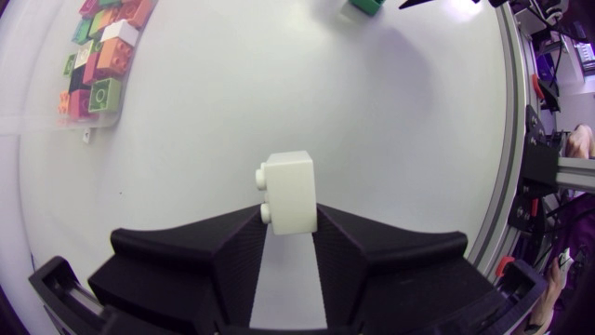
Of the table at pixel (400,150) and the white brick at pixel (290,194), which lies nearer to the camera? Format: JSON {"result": "white brick"}
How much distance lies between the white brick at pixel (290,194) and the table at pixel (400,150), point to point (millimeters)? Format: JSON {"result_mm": 124}
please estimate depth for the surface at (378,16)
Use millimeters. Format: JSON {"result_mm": 165}
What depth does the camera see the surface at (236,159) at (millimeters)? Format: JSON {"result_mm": 167}
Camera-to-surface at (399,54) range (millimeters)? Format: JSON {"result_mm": 167}
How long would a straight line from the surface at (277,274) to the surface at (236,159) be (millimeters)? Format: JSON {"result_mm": 110}
